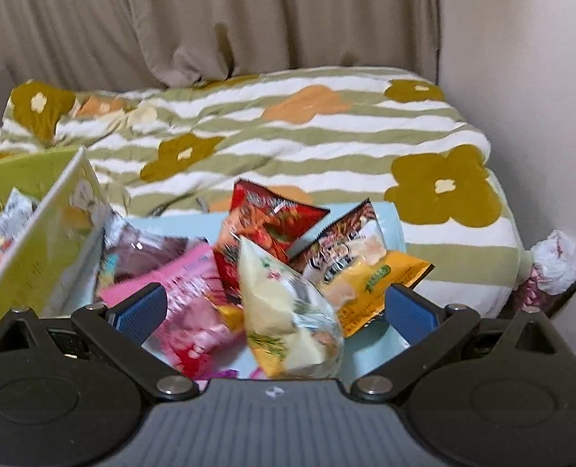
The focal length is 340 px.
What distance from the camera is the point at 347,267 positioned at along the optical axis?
0.962ft

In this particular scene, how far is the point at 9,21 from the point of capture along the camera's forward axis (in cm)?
100.4

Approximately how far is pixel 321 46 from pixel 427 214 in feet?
3.301

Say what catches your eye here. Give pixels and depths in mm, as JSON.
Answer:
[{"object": "green box", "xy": [26, 239], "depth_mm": 287}, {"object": "red packet", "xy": [263, 222], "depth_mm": 334}, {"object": "crumpled wrapper", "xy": [551, 262], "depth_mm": 621}, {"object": "striped flower duvet", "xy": [314, 144], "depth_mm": 884}, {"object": "pink packet", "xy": [187, 303], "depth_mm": 279}, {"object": "cream-yellow packet", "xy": [287, 313], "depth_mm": 218}]

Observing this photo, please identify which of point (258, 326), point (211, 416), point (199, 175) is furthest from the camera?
point (199, 175)

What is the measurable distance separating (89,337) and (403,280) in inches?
10.20

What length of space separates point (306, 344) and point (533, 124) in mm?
899

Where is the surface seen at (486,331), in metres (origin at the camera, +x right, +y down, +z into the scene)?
(0.054, 0.028, 0.079)

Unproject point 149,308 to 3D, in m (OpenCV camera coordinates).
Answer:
(-0.048, 0.027, 0.111)

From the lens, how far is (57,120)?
3.470ft

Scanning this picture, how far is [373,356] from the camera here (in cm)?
29.2

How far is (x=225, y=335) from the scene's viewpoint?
11.45 inches

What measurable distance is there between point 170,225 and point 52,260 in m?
0.170

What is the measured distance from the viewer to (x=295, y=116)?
97.2cm

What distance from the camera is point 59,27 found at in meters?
1.112

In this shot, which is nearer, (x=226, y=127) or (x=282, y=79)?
(x=226, y=127)

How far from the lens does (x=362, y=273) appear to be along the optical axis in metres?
0.288

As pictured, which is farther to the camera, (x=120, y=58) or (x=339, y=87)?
(x=120, y=58)
